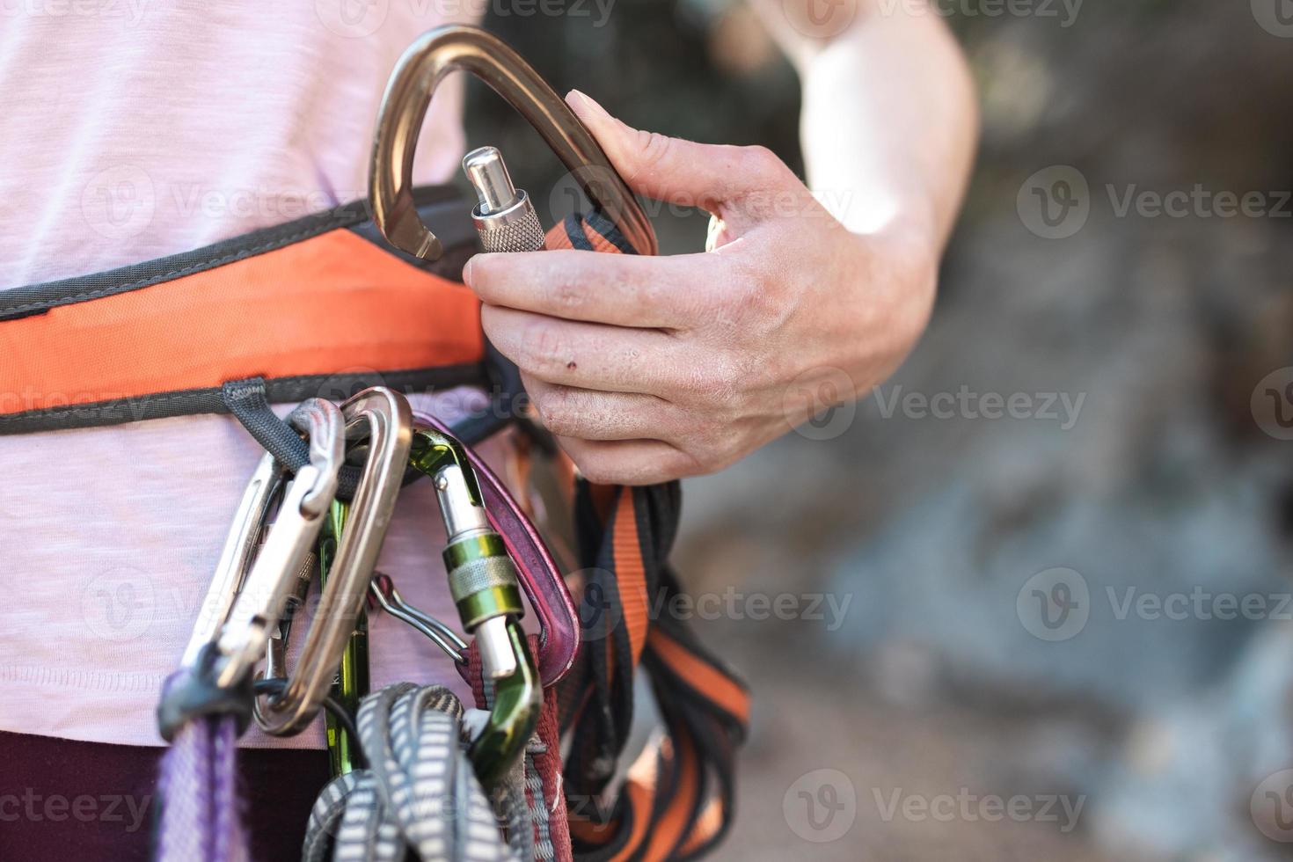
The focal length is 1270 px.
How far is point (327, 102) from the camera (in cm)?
43.8
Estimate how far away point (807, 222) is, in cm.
42.8
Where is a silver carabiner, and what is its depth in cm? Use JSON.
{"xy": [261, 572], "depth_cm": 34.3}
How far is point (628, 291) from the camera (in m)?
0.379
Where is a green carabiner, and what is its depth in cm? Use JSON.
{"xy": [484, 603], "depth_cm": 36.5}
